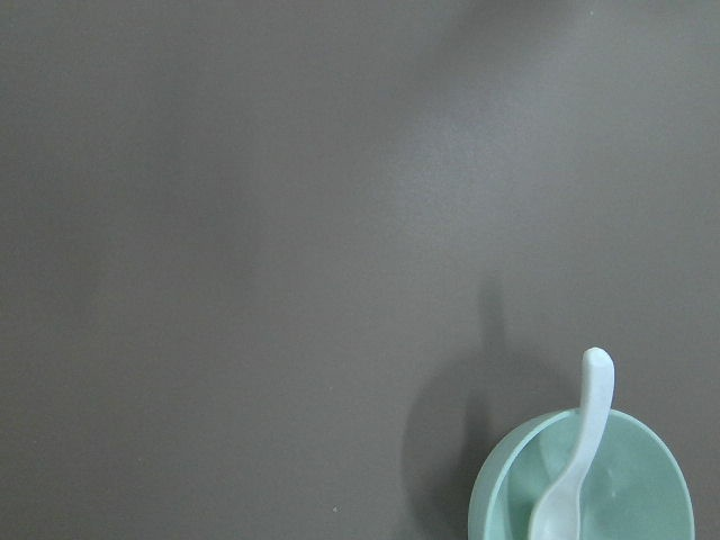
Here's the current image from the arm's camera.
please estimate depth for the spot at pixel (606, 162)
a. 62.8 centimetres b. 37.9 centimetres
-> b.
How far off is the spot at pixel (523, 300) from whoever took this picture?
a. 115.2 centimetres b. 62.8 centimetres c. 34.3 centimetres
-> c.
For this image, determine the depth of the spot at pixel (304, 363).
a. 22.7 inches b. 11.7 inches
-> b.
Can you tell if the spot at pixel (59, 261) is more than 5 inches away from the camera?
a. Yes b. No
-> a.
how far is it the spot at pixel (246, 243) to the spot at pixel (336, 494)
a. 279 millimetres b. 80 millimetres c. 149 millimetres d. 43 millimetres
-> c.
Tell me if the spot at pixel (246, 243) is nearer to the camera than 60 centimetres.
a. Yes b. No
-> a.
